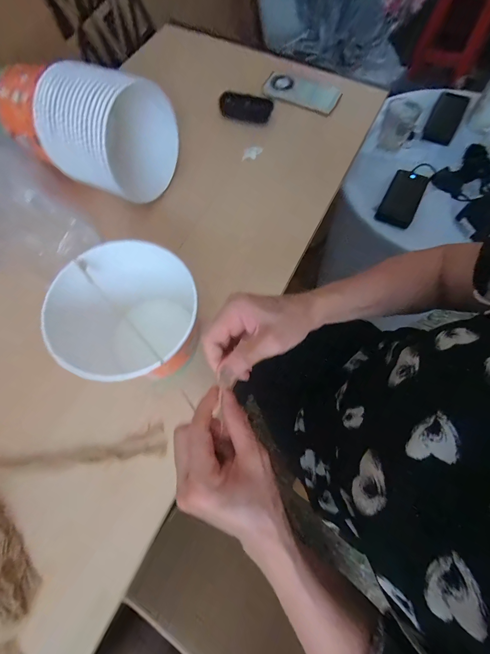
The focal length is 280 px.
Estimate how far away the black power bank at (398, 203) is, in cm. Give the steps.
Edges: (413, 170), (389, 225)
True size ~ 13.1 cm
Size in the image = sqrt((413 - 389)**2 + (225 - 170)**2) = 60 px
Distance = focal length * true size / size in the image = 280 * 13.1 / 60 = 61.1 cm
